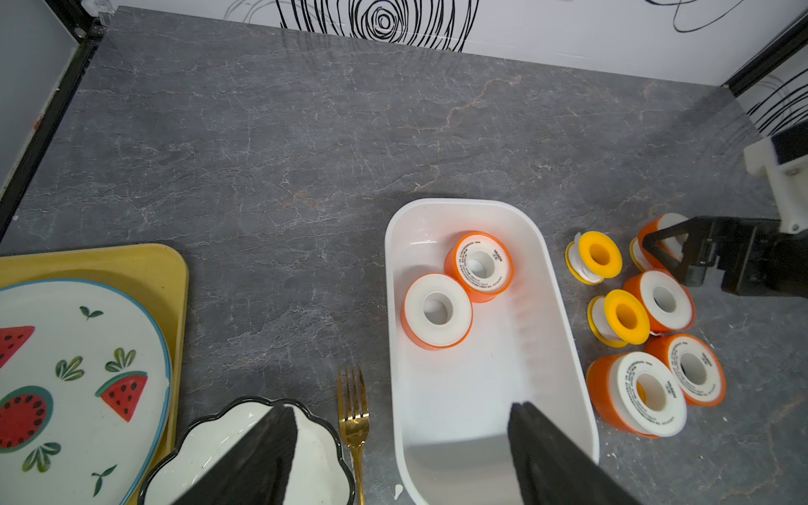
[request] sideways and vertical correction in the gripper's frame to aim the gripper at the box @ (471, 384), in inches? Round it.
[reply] right: 3 inches, then down: 6 inches
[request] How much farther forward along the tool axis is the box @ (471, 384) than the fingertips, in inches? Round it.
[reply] 5 inches
